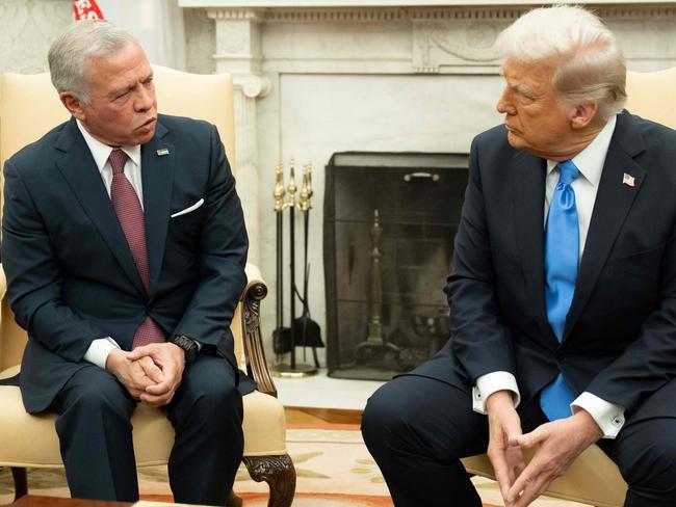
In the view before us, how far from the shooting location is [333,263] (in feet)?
14.3

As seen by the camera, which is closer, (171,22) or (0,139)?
(0,139)

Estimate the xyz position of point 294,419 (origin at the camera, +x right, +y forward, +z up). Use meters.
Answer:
(-0.15, 3.95, -0.57)

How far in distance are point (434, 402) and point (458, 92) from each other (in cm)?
230

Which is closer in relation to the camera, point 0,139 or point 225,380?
point 225,380

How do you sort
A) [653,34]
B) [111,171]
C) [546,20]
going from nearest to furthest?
[546,20] < [111,171] < [653,34]

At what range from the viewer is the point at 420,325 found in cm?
443

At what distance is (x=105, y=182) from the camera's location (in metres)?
2.55

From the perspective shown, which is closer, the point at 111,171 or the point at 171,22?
the point at 111,171

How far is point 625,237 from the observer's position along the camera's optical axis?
2.19m

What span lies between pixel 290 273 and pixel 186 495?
2.18 metres

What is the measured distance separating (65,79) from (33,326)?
55 centimetres

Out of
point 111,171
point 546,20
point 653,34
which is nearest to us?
point 546,20

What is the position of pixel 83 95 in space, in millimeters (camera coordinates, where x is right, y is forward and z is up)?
(-550, 2469, 343)

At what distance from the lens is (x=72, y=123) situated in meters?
2.60

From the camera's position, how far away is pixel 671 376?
2182mm

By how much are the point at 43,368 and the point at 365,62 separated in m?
2.25

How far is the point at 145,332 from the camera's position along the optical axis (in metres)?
2.54

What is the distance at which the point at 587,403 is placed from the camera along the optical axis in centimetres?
211

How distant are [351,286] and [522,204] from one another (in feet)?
7.25

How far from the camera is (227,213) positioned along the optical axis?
8.59ft

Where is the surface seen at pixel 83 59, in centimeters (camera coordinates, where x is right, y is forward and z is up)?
(-54, 245, 42)

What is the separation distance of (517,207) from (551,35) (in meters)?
0.35
